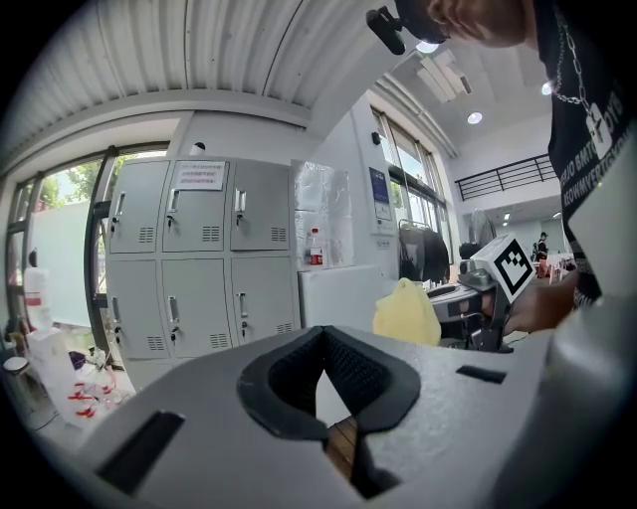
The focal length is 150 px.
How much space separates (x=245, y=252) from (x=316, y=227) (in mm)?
422

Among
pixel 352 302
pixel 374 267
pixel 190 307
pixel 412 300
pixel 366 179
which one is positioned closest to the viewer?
pixel 412 300

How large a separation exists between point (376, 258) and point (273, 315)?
1327mm

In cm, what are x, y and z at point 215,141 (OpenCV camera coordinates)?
(-86.2, -92.2, 92.1)

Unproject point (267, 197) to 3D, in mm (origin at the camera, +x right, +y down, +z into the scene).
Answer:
(-250, -265, 665)

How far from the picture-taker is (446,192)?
3860 mm

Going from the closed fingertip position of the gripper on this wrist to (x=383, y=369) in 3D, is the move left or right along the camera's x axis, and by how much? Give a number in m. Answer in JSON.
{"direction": "right", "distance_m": 0.019}

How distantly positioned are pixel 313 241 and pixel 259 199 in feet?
1.124

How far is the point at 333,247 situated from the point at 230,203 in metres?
0.609

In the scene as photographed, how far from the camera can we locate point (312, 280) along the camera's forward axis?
0.677 meters

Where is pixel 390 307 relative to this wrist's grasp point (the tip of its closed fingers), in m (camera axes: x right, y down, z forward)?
(0.084, 0.018, 0.070)

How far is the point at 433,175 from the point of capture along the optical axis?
386.8 cm

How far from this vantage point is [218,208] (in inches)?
22.16

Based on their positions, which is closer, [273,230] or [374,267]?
[273,230]

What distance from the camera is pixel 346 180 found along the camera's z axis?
1016 mm

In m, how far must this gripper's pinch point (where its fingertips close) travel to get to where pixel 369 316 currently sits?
0.856

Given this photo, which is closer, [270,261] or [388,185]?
[270,261]

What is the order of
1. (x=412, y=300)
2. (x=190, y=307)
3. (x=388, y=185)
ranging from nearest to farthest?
(x=412, y=300)
(x=190, y=307)
(x=388, y=185)

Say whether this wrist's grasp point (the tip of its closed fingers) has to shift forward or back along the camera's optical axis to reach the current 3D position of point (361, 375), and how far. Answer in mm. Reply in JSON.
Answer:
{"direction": "back", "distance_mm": 48}

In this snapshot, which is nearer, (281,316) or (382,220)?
(281,316)

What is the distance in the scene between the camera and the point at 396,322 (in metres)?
0.165

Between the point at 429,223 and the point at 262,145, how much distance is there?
3692 mm

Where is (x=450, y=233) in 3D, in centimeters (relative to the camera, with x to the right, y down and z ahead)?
(407.2, -63.1, 383.7)

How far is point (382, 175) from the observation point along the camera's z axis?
183.1 cm

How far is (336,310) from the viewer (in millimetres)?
731

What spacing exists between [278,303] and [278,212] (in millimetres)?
428

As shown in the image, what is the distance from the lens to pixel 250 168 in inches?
24.88
